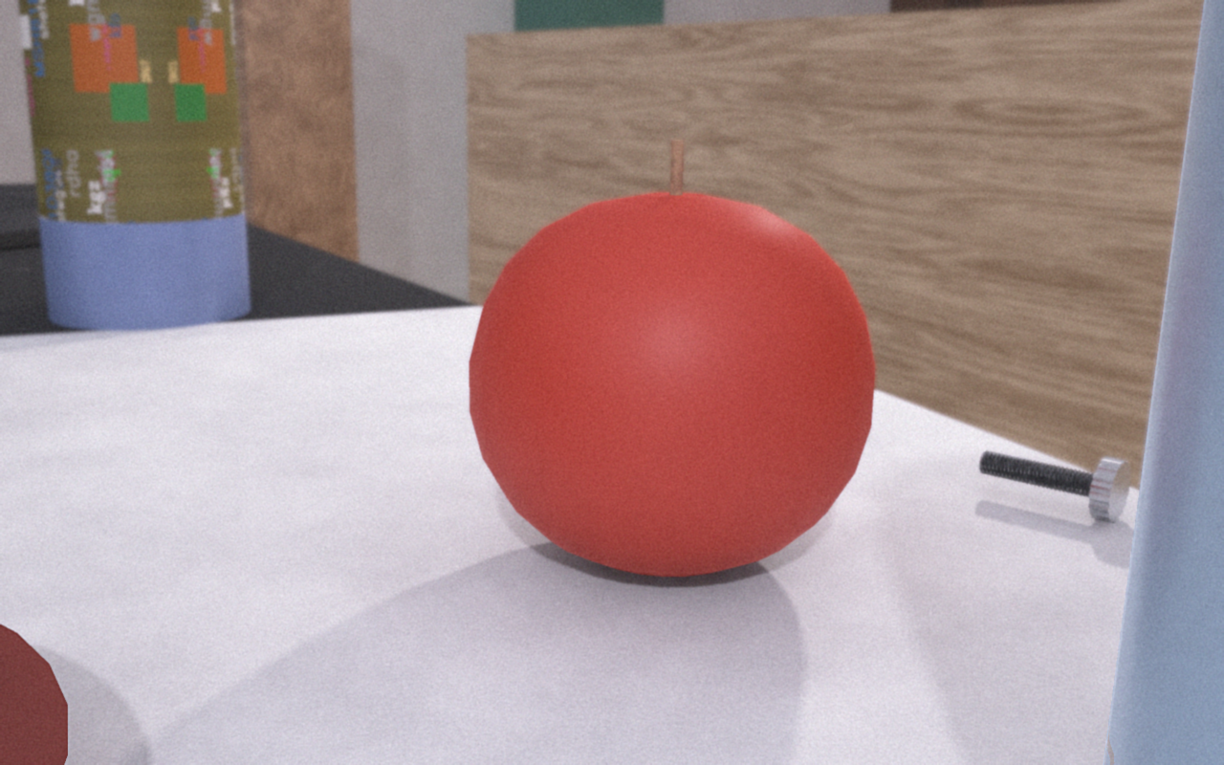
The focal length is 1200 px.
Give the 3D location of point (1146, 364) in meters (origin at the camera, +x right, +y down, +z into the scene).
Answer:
(0.280, -0.009, 0.629)

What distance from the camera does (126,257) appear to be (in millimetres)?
442

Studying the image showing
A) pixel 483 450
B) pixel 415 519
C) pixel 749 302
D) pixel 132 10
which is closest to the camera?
pixel 749 302

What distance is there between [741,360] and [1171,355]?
99mm

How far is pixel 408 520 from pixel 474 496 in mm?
20

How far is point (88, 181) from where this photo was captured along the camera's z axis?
0.43 metres

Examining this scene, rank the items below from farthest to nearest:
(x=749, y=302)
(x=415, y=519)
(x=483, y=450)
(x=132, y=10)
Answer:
(x=132, y=10), (x=415, y=519), (x=483, y=450), (x=749, y=302)

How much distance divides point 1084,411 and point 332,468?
495 mm

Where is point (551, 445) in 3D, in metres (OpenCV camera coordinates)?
(-0.010, 0.011, 0.205)

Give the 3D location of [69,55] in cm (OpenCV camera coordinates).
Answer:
(-19.2, -11.6, 42.5)

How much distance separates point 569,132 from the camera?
1.09 metres

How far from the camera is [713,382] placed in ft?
0.65

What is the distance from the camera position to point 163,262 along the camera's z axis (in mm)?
447

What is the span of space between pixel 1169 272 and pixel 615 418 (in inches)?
4.07

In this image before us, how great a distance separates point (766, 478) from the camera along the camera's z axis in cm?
20.4

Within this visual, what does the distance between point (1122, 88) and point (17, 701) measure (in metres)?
0.61

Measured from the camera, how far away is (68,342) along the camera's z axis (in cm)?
42.7

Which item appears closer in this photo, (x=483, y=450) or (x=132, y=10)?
(x=483, y=450)

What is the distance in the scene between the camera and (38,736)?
14.0 centimetres

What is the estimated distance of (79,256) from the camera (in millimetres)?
443

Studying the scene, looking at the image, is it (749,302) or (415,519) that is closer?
(749,302)

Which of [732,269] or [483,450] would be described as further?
[483,450]

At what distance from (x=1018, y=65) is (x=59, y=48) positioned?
49.5cm
